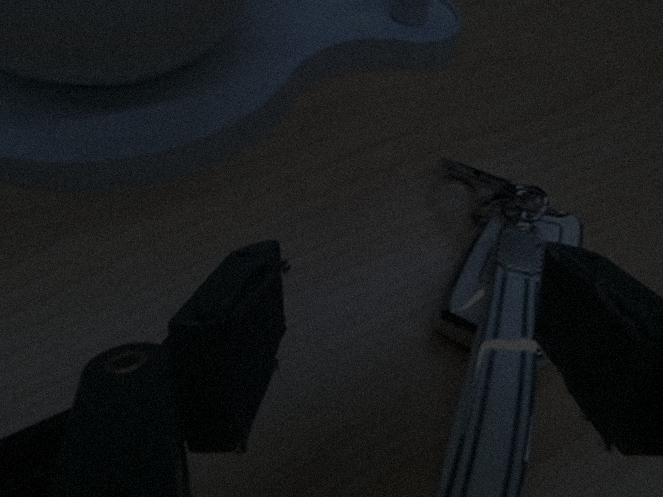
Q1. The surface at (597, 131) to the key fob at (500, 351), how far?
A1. 15.0 cm

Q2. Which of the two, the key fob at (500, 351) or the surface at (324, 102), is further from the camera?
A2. the surface at (324, 102)

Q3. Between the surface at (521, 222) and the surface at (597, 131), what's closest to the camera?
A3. the surface at (521, 222)

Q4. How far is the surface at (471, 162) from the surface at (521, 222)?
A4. 5.3 cm

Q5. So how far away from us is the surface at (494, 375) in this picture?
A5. 12.3 cm

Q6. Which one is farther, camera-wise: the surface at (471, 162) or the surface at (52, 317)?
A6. the surface at (471, 162)

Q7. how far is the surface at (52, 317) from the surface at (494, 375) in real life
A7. 13.8 cm

